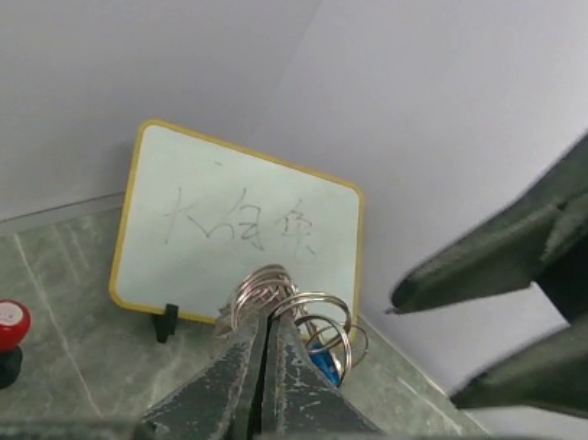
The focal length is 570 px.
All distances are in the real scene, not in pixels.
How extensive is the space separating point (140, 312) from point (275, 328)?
1.663 feet

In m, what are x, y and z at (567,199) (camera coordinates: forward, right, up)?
(0.151, 0.073, 0.005)

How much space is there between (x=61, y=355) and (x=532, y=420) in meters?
0.599

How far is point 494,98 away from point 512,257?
1.909ft

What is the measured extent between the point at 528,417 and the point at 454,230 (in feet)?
0.898

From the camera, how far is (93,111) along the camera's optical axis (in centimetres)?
62.9

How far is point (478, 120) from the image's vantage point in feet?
2.308

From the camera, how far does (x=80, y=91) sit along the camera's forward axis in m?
0.597

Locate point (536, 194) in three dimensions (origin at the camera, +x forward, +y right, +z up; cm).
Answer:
(15.3, 6.5, 0.7)

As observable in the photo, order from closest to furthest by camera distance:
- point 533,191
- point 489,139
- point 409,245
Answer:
point 533,191, point 489,139, point 409,245

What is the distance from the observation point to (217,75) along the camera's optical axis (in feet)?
2.432

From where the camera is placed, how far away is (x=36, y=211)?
0.663m

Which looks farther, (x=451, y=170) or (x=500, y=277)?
(x=451, y=170)

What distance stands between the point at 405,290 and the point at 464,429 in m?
0.634

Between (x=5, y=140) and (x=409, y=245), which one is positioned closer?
(x=5, y=140)

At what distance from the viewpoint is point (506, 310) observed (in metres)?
0.726

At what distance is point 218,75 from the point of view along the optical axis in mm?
744

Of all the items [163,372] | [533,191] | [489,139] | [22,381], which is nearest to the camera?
[533,191]

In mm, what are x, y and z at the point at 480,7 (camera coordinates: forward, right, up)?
(678, 219, 248)

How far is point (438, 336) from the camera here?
2.575 feet

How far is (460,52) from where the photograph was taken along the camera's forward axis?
27.56 inches

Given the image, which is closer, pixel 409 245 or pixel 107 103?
pixel 107 103

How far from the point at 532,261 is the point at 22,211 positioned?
0.613 meters
